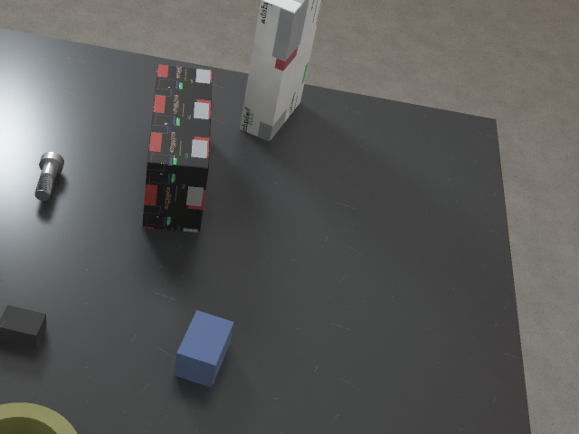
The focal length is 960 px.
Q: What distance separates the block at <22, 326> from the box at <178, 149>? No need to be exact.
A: 23 cm
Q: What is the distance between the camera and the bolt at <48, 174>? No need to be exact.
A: 99 cm
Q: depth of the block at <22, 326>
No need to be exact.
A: 85 cm
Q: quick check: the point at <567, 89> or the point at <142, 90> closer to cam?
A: the point at <142, 90>
